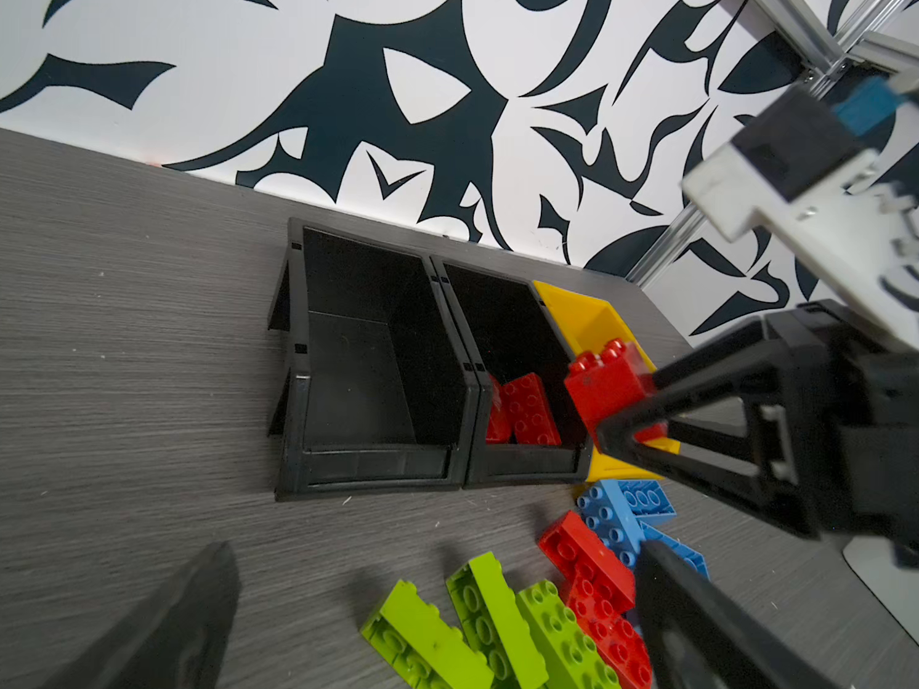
Which direction, right or left, gets the blue studded rectangular plastic brick seen at (602, 505) over to the black bin seen at (376, 407)?
a: left
b: right
-> a
The bright yellow plastic bin seen at (590, 323) stays put; to reach it, must the blue studded rectangular plastic brick seen at (602, 505) move farther from the camera or closer to it?
a: farther
b: closer
-> a
If the robot picked up the black bin seen at (376, 407) and carried it to the bright yellow plastic bin seen at (590, 323), would that object end up farther from the camera or closer to it than where it started?
a: closer
b: farther
-> b
